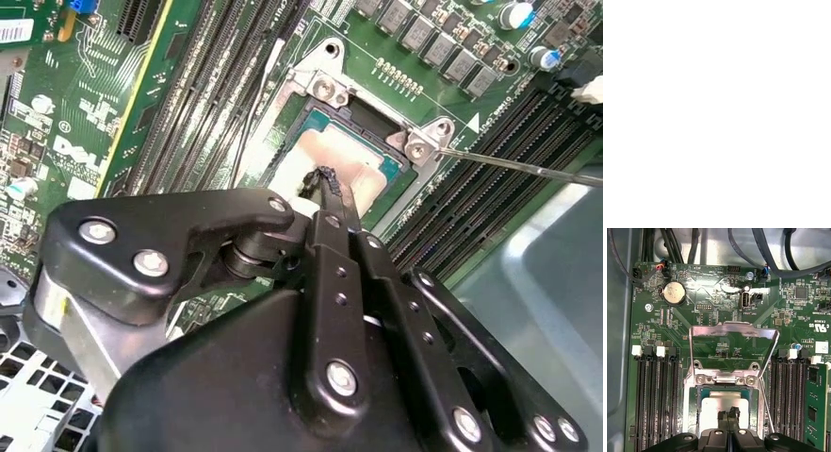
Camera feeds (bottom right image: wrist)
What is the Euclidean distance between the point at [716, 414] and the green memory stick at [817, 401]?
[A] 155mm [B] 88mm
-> [B]
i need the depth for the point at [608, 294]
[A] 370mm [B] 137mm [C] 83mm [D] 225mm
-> [B]
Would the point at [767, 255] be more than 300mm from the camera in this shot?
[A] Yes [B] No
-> [B]
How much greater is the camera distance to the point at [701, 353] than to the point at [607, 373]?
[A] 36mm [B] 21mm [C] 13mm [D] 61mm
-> [A]
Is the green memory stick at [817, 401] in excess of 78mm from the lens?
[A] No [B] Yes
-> [B]
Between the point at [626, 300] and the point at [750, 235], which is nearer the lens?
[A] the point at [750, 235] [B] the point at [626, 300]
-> [B]
